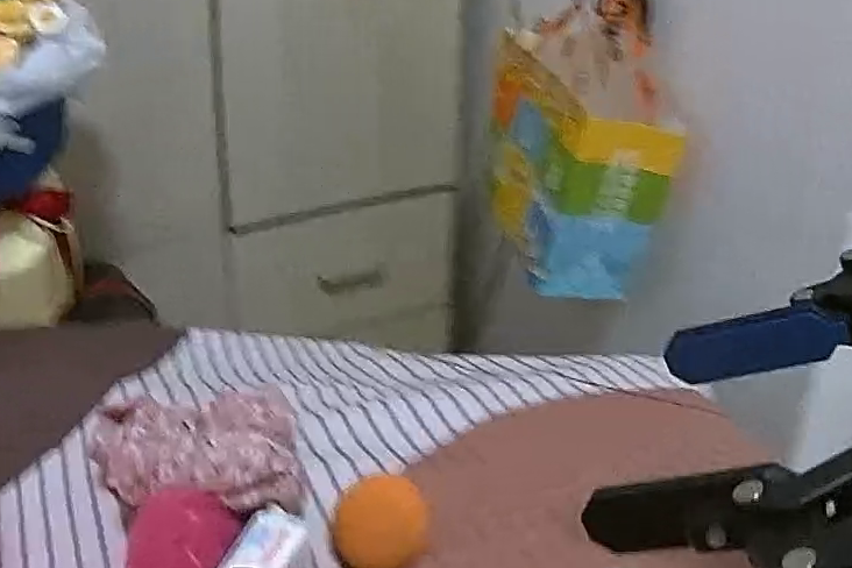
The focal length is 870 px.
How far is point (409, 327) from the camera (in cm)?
131.1
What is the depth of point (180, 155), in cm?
99.4
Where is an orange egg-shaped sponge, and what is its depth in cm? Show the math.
Pixel: (380, 525)
Opposite edges: (331, 524), (428, 524)
Span in the image = 428 - 331 = 97 px
Actual span ≈ 4.0 cm
Depth = focal length * actual span / span in the image = 870 * 4.0 / 97 = 35.9 cm
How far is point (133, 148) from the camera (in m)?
0.96
